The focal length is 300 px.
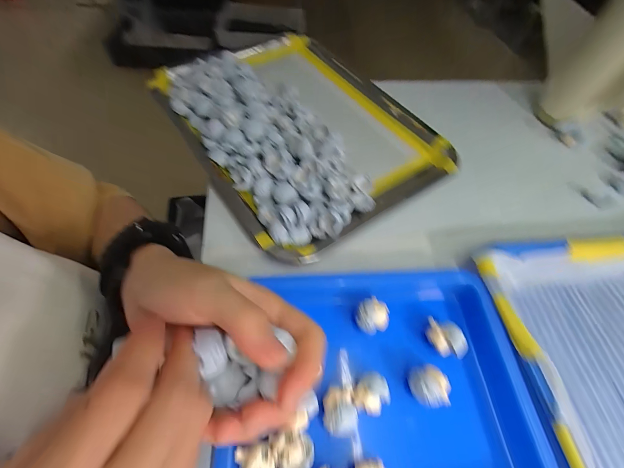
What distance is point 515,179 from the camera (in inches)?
25.72

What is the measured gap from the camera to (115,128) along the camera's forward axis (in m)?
1.32

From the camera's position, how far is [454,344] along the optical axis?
23.7cm

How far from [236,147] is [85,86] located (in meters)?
1.32

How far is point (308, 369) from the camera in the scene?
136mm

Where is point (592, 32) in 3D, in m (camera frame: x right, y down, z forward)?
(0.353, -0.254, 0.378)

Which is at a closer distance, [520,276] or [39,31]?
[520,276]

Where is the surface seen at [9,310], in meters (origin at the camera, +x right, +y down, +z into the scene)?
(-0.160, 0.041, 0.159)

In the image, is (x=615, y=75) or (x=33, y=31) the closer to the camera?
(x=615, y=75)

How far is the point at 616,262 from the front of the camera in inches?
11.45

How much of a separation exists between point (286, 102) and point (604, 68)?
1.271 feet

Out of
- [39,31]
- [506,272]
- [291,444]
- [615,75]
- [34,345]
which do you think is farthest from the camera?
[39,31]

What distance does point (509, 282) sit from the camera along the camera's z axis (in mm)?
272

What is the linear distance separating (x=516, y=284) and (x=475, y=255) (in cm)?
4.6

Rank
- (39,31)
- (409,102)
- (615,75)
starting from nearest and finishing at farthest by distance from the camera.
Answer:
1. (615,75)
2. (409,102)
3. (39,31)

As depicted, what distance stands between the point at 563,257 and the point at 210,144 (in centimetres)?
37.5

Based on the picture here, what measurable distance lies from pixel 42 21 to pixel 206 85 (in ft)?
4.08

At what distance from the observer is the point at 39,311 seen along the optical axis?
0.17 m

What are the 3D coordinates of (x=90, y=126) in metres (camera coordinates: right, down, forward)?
(-0.950, -0.461, 1.291)

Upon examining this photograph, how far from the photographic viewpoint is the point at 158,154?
1.29 metres

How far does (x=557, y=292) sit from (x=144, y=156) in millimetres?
1517

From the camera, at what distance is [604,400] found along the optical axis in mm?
246

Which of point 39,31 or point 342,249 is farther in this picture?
point 39,31
